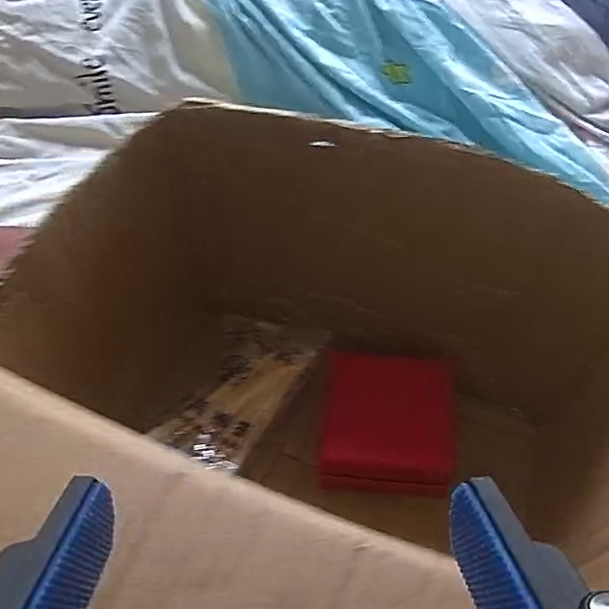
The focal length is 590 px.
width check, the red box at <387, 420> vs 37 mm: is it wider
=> yes
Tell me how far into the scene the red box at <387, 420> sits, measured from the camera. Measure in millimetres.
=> approx. 294 mm
